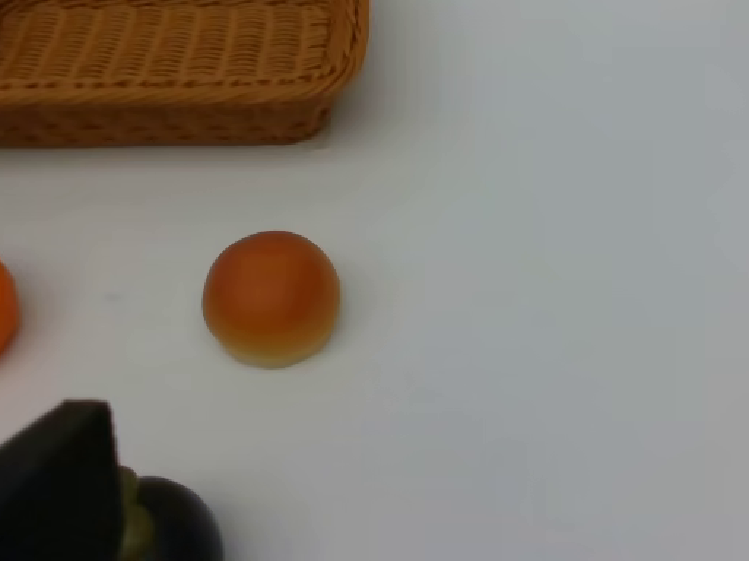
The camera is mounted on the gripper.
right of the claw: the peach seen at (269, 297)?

no

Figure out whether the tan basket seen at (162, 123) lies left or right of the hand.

left

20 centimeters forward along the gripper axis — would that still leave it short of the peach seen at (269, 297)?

yes

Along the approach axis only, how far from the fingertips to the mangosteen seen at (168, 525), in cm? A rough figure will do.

roughly 17 centimeters

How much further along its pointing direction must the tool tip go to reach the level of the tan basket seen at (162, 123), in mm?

roughly 410 millimeters

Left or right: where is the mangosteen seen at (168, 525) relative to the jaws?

left

